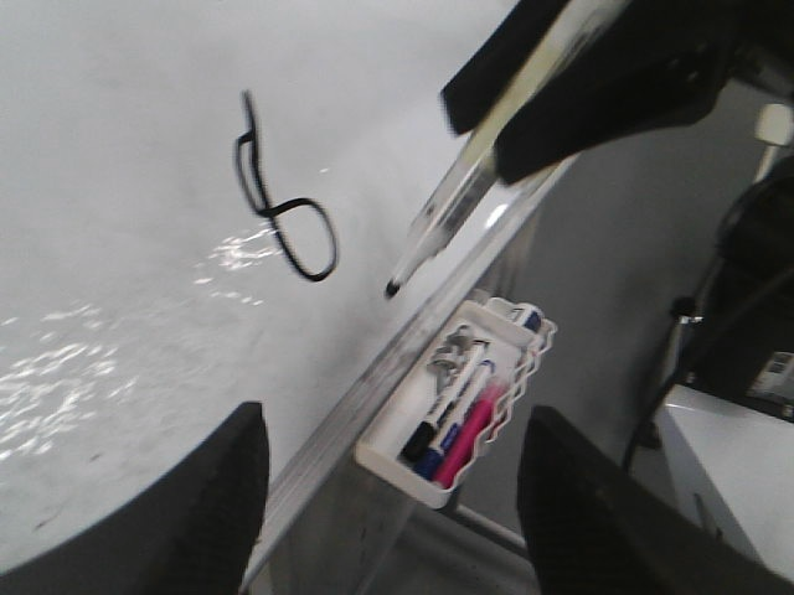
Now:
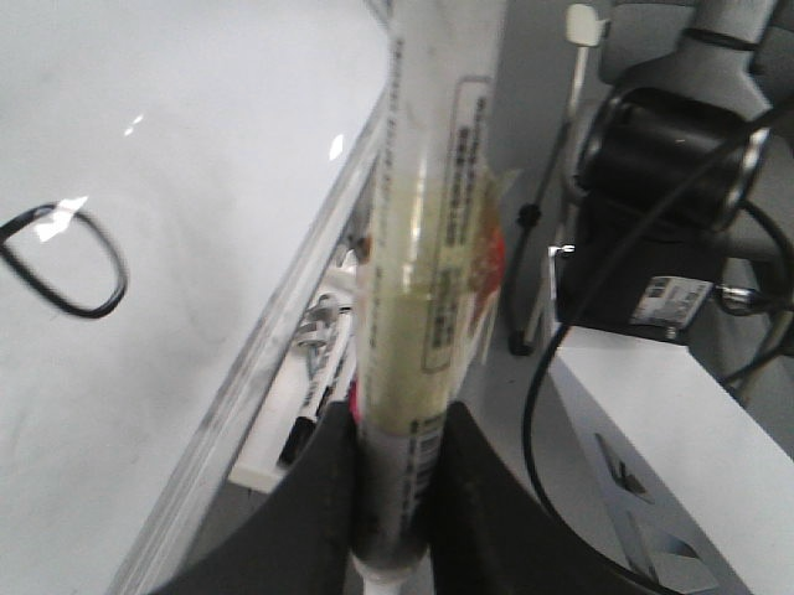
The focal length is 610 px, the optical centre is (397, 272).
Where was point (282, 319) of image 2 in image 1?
[431, 317]
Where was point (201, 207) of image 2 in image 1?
[390, 222]
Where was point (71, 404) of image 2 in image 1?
[289, 334]
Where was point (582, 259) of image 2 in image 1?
[708, 327]
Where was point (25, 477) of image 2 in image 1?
[256, 371]
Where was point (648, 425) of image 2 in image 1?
[749, 499]
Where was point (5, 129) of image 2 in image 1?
[283, 147]
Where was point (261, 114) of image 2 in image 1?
[444, 161]
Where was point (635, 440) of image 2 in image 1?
[733, 510]
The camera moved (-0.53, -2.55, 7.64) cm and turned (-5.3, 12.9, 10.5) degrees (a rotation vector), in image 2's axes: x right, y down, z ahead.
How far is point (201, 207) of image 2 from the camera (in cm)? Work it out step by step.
In image 1: (390, 222)
Lens distortion: small
With the camera's turn undone = (390, 222) rotated by (5.3, -12.9, -10.5) degrees = (235, 177)
Parallax in x = 235 - 201 = 34 px
Pixels from centre = 235 - 397 = -162 px
Depth = (focal length × move right - pixels from centre × move ahead) / parallax = (610 × (-0.53) - (-162) × 7.64) / 34 = (-323.3 - (-1237.68)) / 34 = 914.38 / 34 = 26.9 cm
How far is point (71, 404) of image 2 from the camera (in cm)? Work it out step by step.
In image 1: (289, 334)
Lens distortion: small
With the camera's turn undone = (289, 334) rotated by (5.3, -12.9, -10.5) degrees = (150, 312)
Parallax in y = 312 - 404 = -92 px
Pixels from centre = 312 - 272 = 40 px
Depth = (focal length × move down - pixels from centre × move ahead) / parallax = (610 × (-2.55) - 40 × 7.64) / (-92) = (-1555.5 - 305.6) / (-92) = -1861.1 / (-92) = 20.2 cm
